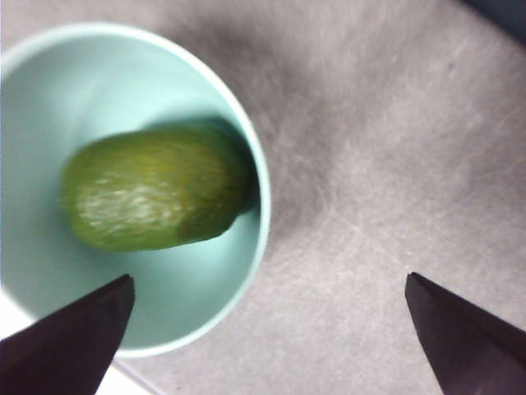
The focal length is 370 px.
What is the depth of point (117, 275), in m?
0.172
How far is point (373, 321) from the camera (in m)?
0.184
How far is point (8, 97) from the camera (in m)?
0.132
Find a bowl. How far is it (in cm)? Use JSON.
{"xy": [85, 82], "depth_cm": 14.9}
